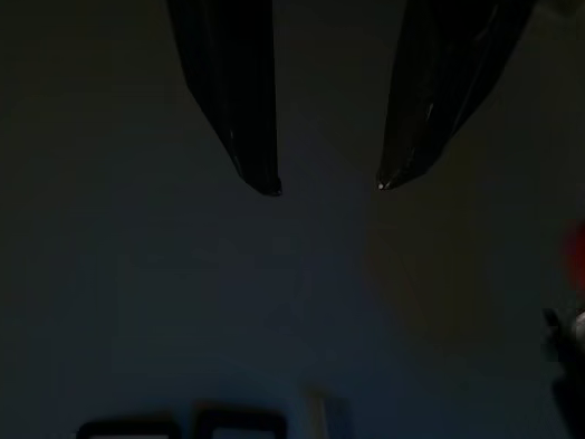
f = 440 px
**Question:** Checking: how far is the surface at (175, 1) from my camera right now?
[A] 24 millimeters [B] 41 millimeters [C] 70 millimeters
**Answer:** C

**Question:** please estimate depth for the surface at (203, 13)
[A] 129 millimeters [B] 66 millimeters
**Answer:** B

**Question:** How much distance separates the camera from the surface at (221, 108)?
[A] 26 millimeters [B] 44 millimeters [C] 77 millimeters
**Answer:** C

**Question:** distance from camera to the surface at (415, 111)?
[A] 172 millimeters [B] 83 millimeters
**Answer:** B

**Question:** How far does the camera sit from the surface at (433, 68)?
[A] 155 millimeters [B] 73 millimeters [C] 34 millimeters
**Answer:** B

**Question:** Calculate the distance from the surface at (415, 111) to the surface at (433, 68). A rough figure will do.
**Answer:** 11 millimeters

